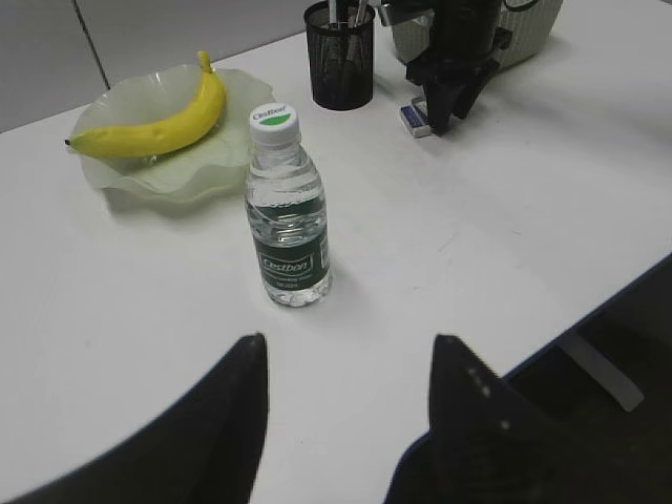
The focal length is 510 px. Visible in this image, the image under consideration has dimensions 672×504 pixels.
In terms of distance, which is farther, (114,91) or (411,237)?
(114,91)

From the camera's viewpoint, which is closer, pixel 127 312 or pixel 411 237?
pixel 127 312

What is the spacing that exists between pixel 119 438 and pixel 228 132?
0.35 metres

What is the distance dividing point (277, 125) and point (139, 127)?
0.28 m

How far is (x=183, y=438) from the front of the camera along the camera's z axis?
76 millimetres

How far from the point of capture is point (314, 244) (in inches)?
15.06

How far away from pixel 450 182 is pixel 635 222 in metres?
0.17

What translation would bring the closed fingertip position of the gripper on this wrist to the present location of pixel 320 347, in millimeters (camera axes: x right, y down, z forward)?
(-15, 55, 286)

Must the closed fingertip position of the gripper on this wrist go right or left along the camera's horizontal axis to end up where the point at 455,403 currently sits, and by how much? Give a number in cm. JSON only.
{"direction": "right", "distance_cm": 1.9}

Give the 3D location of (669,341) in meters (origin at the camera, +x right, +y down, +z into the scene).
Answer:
(0.718, 0.236, 1.124)

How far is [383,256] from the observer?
0.47 meters

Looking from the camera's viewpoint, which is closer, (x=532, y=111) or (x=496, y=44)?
(x=496, y=44)

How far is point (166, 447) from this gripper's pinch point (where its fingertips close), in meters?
0.05

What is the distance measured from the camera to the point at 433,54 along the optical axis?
0.52 metres

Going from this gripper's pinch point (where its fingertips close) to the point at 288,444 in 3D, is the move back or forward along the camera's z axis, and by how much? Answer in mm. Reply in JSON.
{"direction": "forward", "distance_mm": 236}

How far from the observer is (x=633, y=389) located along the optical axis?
103.8cm

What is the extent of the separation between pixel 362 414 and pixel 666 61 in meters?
0.61

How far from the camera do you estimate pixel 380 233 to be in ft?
1.60

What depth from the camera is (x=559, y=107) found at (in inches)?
24.01

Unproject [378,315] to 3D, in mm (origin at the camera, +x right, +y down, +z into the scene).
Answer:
(35, 68, 424)

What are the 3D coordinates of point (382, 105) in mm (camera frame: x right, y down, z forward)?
(57, -155, 633)

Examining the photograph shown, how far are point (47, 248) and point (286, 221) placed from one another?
27.3 cm

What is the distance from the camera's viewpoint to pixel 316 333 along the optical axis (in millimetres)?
415

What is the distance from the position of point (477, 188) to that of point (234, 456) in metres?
0.47

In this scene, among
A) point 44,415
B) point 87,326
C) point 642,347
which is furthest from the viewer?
point 642,347

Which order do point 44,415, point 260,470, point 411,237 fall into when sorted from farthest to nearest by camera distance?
point 411,237, point 44,415, point 260,470

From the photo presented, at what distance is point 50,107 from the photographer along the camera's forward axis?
646 millimetres
